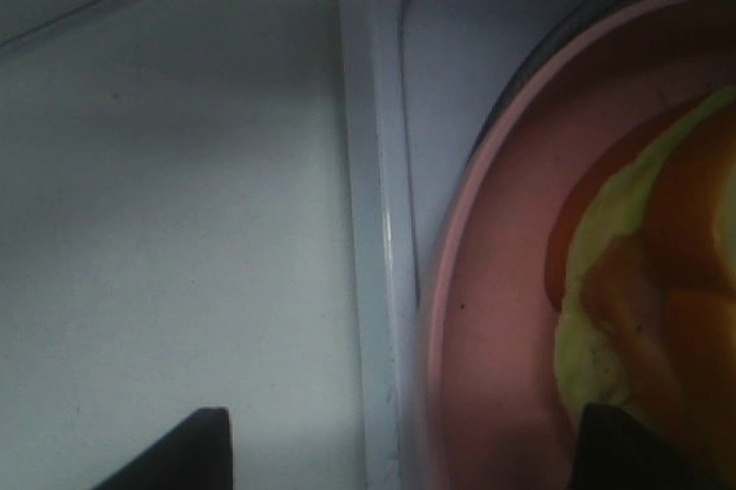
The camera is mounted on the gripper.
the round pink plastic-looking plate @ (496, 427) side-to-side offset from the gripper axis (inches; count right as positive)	+1.0
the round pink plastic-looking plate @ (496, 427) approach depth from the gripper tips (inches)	1.7
